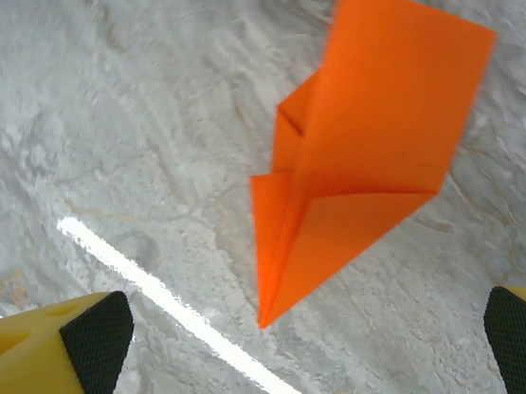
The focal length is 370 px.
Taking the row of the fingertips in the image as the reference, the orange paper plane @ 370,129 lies above it.
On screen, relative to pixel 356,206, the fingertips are lower.
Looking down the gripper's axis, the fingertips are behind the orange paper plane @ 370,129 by 11.7 centimeters.
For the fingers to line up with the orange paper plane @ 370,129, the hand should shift 3.4 centimeters right.
